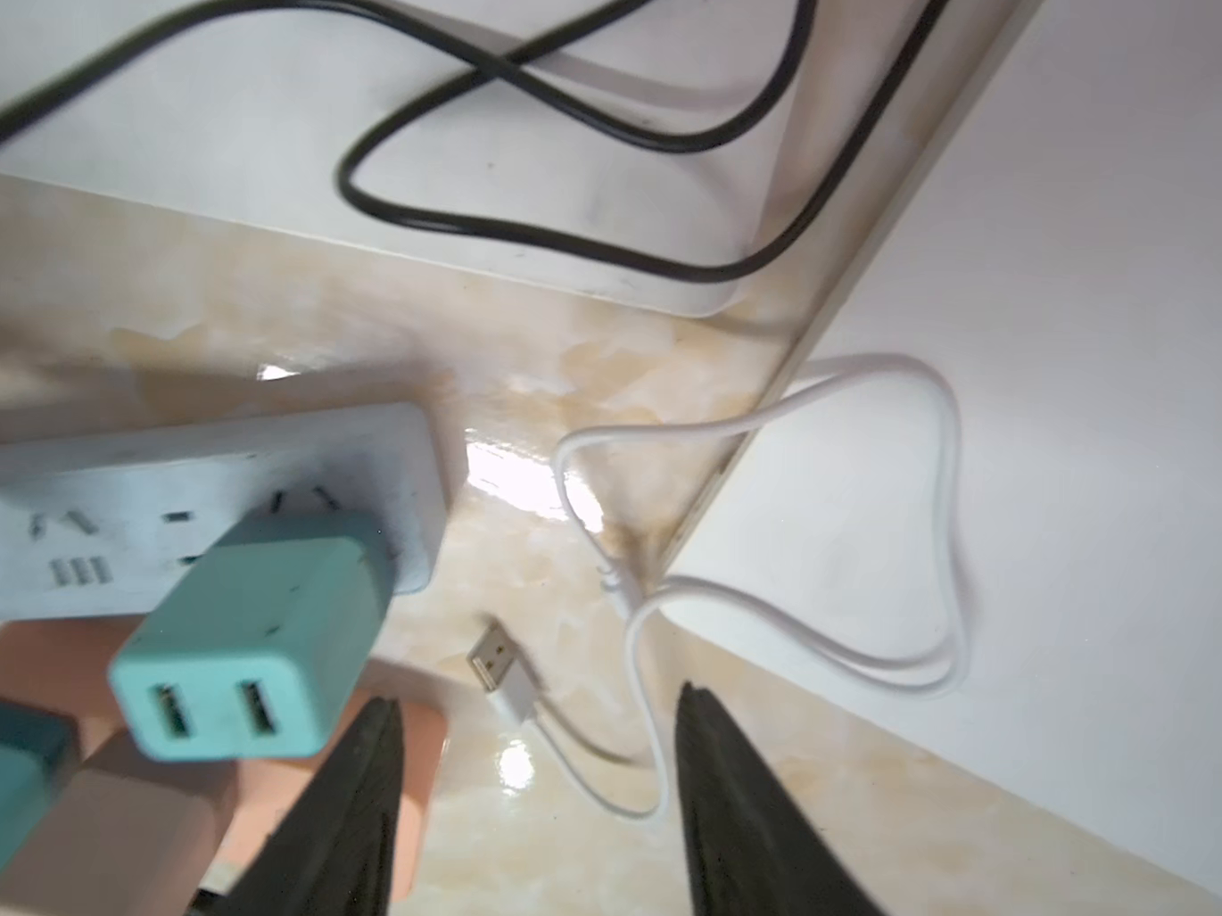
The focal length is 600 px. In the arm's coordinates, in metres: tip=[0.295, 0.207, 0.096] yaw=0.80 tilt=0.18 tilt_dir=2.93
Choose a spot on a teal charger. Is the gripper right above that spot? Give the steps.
Teal charger: at (255, 634)
Where the gripper would land: (570, 493)
Gap right in the picture ≈ -0.057 m
Gap up in the picture ≈ 0.001 m
Picture right, in the arm's axes = (cos(yaw), sin(yaw)) = (cos(0.80), sin(0.80)) = (0.697, 0.717)
Picture up, in the arm's axes = (-sin(yaw), cos(yaw)) = (-0.717, 0.697)
Move = gap right × picture right + gap up × picture up = -0.057 × (0.697, 0.717) + 0.001 × (-0.717, 0.697) = (-0.040, -0.040) m
New position = tip + move = (0.295, 0.207) + (-0.040, -0.040) = (0.255, 0.167) m
Length of the move = √((-0.040)² + (-0.040)²) = 0.057 m
Lined up (within 0.02 m)? 0.057 ≥ 0.02, so no
